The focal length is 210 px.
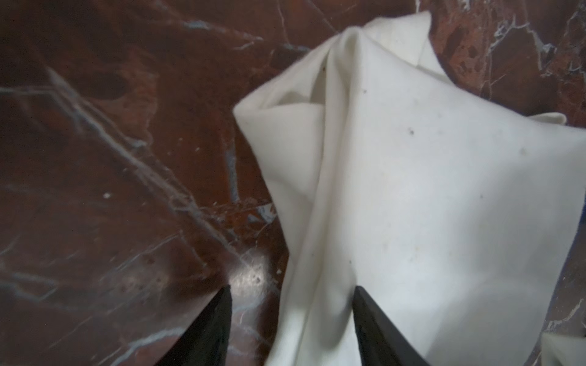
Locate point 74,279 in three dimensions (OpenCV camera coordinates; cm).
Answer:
(-8.7, 3.6, 8.2)

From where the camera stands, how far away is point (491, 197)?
4.68 inches

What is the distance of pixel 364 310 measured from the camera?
7.8 centimetres

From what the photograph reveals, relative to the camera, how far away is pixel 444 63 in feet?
0.41

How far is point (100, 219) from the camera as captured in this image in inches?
3.19

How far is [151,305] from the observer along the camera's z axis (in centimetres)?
9.3

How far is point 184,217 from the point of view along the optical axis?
0.299ft

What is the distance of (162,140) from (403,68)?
0.10m

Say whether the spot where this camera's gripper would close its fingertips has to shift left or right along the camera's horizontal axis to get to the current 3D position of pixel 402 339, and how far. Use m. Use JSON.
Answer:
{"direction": "right", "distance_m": 0.036}

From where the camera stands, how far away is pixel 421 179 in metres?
0.10

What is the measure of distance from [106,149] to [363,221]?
105 mm

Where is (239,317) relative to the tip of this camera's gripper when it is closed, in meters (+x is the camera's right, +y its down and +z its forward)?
(-0.027, 0.017, 0.015)

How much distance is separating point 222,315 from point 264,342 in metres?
0.05

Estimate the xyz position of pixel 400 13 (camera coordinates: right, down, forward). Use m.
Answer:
(0.057, -0.083, 0.108)

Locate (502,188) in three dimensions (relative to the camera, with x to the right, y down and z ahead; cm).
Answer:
(12.5, 0.4, 12.2)

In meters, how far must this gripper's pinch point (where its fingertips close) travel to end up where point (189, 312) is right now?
0.05

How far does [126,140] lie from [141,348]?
8.9cm

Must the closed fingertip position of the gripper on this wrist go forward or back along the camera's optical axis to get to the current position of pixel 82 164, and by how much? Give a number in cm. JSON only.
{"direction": "back", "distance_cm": 1.8}

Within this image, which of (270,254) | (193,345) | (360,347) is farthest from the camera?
(270,254)

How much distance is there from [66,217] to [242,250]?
0.07 metres

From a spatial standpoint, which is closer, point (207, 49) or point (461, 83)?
point (207, 49)

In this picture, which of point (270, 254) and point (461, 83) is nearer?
point (270, 254)

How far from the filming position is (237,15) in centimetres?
8.4

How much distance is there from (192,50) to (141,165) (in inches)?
1.87

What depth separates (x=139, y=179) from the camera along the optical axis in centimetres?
8.3

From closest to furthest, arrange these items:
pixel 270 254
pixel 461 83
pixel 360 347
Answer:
pixel 360 347
pixel 270 254
pixel 461 83

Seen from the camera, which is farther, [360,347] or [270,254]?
[270,254]
